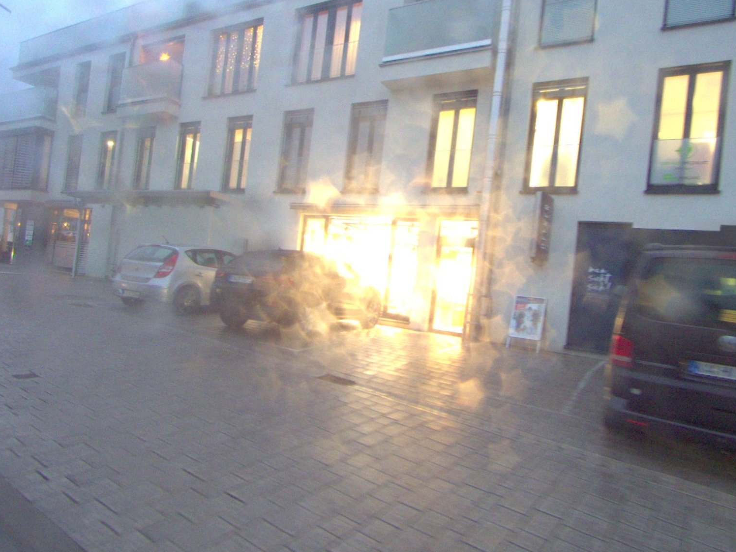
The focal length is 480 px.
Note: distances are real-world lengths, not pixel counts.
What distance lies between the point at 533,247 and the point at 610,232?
1.57 m

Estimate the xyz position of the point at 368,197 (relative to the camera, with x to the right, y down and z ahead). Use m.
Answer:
(0.01, -2.05, 12.98)

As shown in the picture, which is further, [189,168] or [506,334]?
[189,168]

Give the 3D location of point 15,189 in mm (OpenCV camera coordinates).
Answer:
(-16193, -3796, 22395)

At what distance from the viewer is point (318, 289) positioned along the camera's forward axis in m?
8.63

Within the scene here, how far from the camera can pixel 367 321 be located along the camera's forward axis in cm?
1070

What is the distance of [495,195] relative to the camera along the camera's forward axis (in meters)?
11.1

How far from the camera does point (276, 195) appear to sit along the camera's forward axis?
14.7 m

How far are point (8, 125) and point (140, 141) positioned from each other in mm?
9416

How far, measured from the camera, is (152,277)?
9.74 m

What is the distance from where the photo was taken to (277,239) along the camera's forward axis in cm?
1463

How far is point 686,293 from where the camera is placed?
4.12 m

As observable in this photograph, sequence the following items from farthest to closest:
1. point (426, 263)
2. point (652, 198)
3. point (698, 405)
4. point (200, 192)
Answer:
point (200, 192), point (426, 263), point (652, 198), point (698, 405)

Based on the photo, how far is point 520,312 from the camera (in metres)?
10.1

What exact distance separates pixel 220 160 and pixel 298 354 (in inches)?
424

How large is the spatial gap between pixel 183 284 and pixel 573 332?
826cm

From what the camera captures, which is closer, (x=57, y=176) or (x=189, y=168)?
(x=189, y=168)

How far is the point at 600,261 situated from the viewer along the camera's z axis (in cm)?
1001

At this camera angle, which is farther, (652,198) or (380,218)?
(380,218)

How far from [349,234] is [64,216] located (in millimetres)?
15273

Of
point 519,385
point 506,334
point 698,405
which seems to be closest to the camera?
point 698,405

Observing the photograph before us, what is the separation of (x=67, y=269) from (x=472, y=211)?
18616 millimetres

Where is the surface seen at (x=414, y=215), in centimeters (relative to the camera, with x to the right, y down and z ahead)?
(121, -149, 1218)
